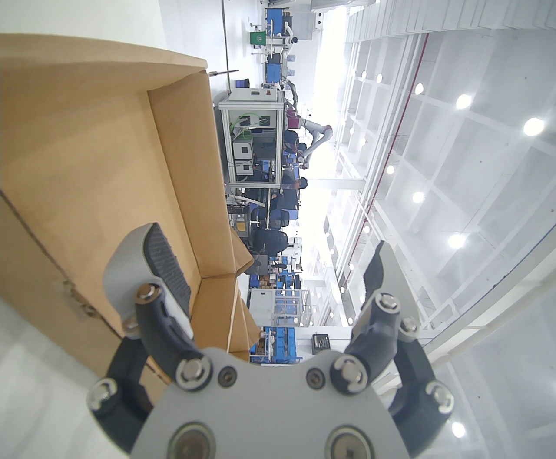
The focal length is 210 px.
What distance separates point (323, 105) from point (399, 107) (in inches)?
85.79

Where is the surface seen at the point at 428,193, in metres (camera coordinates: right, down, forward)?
(2.142, -0.524, 2.743)

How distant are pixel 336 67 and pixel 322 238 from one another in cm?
392.1

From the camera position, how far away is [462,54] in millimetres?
2066

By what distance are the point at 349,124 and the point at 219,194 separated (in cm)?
555.8

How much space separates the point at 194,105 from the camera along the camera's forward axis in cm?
22.4

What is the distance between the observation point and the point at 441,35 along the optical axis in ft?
7.56

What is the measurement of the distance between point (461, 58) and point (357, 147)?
248.6 centimetres

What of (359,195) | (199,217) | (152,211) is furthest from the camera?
(359,195)

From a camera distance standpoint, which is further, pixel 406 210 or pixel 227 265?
pixel 406 210

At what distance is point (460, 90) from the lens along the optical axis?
2.17 m

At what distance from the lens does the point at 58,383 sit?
0.11 meters

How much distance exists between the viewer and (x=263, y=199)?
3.47 metres

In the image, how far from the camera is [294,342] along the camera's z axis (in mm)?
6236

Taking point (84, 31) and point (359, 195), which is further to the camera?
point (359, 195)

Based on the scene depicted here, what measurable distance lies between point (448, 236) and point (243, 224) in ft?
8.99

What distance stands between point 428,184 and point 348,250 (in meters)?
2.28

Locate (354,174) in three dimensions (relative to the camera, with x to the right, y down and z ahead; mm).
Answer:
(1811, -1260, 4475)

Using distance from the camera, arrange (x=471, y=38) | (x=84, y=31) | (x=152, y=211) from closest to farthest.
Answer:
(x=84, y=31), (x=152, y=211), (x=471, y=38)

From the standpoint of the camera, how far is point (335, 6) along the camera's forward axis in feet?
12.56

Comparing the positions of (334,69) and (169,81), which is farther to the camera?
(334,69)

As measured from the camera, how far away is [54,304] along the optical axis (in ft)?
0.38

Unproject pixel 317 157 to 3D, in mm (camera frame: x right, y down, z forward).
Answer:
(1118, -1798, 4961)
